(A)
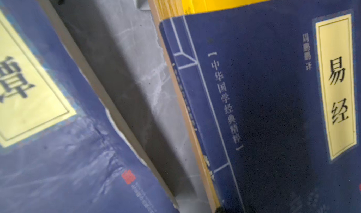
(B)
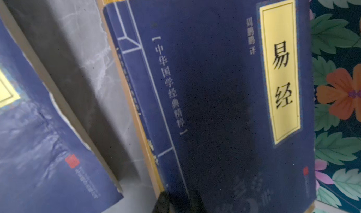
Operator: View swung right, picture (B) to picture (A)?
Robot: no
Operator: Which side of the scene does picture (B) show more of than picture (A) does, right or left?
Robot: right
